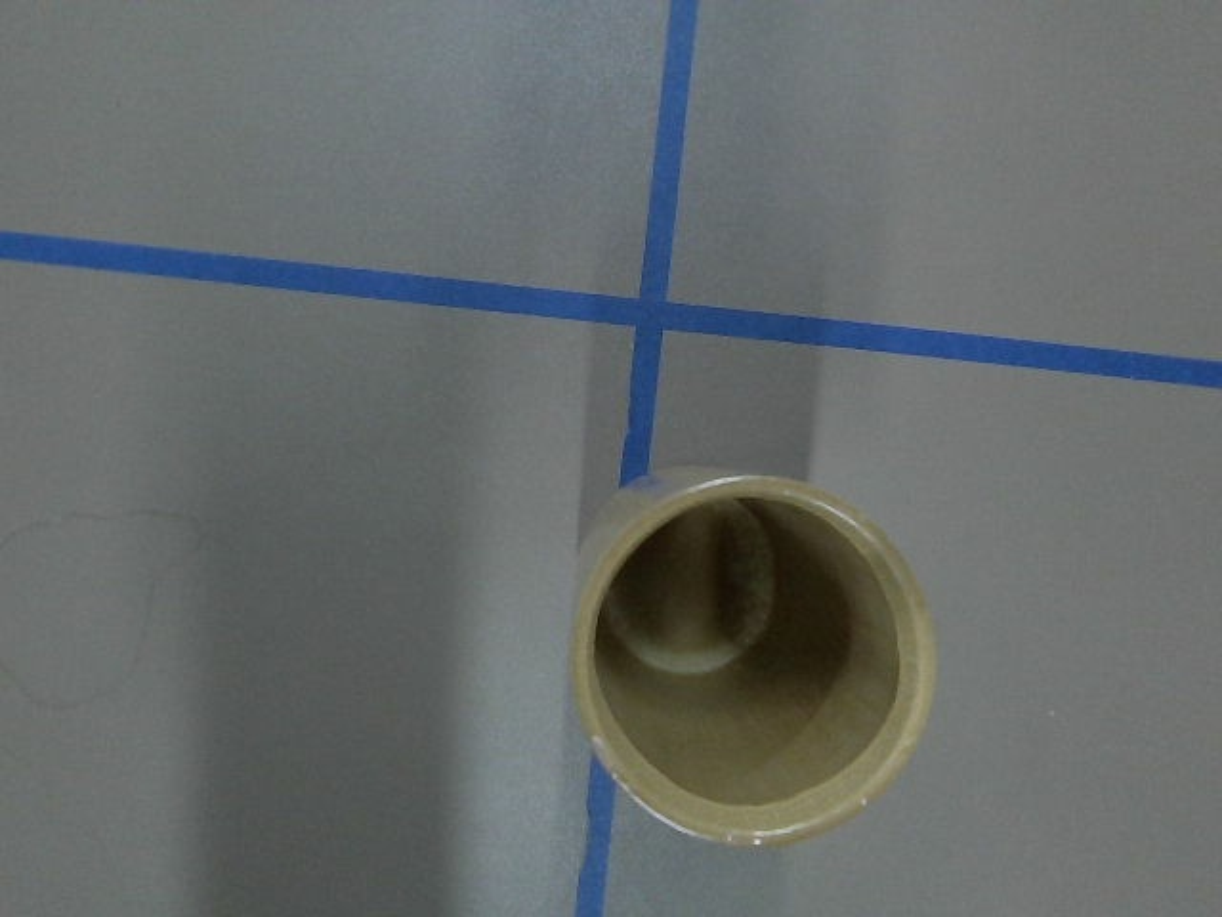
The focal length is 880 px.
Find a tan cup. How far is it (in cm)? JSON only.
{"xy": [757, 660], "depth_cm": 30.2}
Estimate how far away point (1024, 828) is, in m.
0.333
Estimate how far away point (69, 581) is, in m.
0.315
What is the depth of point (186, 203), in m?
0.315
